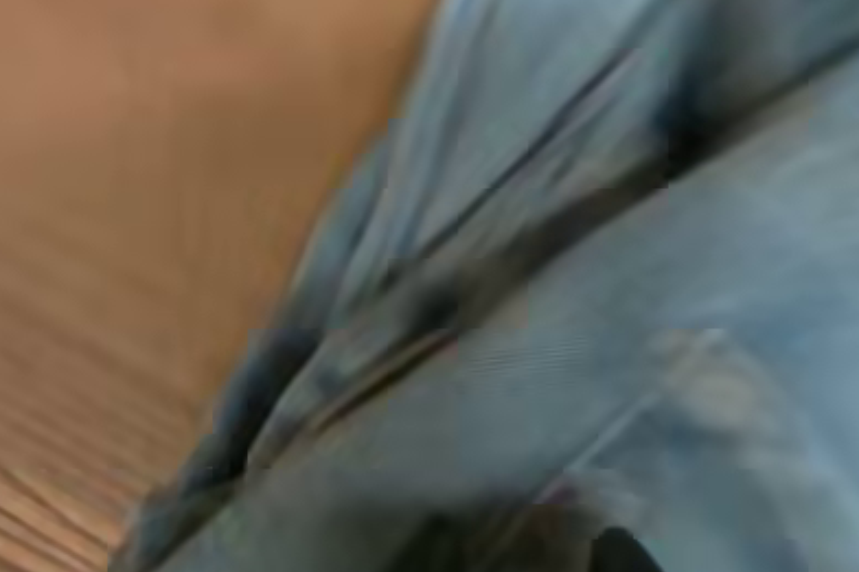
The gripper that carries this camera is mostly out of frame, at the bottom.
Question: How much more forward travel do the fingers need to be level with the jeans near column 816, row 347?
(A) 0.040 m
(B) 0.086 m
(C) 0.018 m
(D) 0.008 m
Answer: B

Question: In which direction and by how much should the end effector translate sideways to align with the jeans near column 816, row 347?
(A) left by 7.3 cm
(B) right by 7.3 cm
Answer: B

